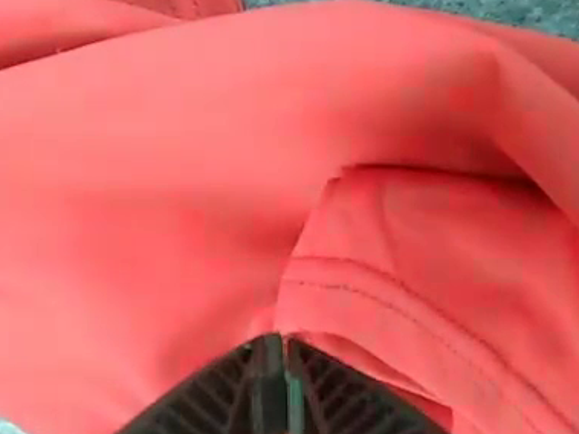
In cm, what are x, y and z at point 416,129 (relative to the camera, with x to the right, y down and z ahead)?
(2.7, -1.9, 14.8)

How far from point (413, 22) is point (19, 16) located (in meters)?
0.080

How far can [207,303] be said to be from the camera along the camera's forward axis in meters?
0.166

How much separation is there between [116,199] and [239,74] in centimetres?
4.3

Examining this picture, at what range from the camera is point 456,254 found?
158 millimetres

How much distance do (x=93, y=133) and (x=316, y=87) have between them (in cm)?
4.7

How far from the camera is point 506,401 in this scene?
6.26 inches

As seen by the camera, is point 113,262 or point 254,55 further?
point 113,262

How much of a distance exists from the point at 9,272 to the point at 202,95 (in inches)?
2.34

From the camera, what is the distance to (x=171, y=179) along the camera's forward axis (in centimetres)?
15.8

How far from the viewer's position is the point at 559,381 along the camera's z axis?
0.545 feet

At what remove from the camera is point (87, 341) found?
0.160 m

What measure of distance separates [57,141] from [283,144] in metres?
0.047

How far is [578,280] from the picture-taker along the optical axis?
0.522ft

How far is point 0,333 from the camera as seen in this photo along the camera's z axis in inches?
6.32

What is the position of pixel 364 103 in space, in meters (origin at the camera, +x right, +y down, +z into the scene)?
(0.015, -0.023, 0.142)

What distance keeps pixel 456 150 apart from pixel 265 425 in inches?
2.92

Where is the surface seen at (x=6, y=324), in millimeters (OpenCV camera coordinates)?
(-64, 24, 160)

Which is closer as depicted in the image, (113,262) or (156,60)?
(156,60)

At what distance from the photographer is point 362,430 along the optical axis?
102 mm
